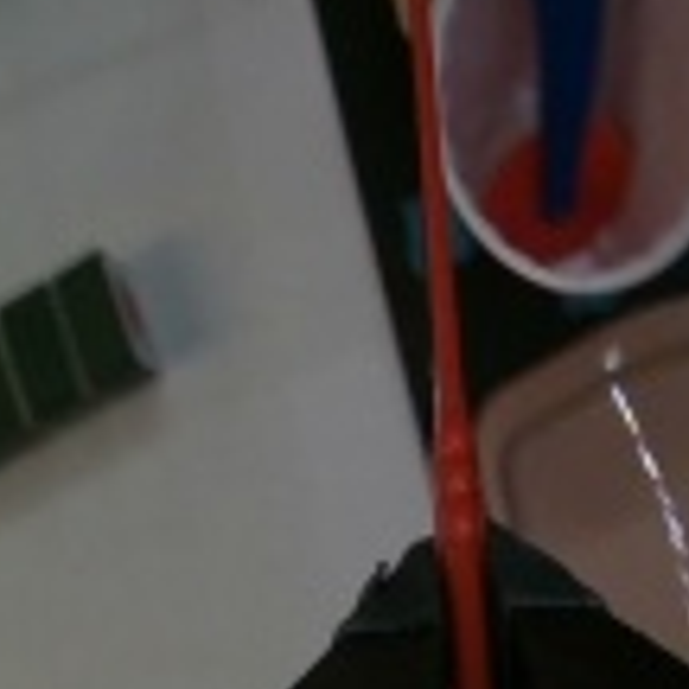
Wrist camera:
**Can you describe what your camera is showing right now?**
I see a pale surface with a dark green, banded block-like object on the left, and on the right a long thin red object, a white-rimmed container with something red and a blue stick-like object in it, and part of a pinkish-brown tray-like item on a black surface.

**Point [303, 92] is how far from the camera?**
Approximately 17.1 inches

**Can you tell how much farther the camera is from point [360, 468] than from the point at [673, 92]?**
Approximately 2.4 inches

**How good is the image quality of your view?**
It is dim and rather blurry.

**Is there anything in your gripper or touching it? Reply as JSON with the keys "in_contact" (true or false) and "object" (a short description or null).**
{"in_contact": true, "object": "long thin red stick-like object"}

